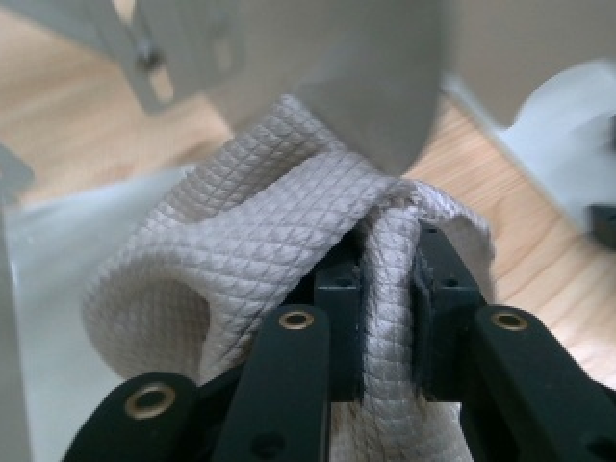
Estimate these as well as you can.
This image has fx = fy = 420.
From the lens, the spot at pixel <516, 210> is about 7 in away.
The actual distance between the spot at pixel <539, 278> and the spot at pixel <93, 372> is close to 7 in.
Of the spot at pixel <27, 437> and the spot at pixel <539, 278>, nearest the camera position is the spot at pixel <27, 437>.
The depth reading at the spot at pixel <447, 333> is 3 in.
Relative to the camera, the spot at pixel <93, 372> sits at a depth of 6 in.
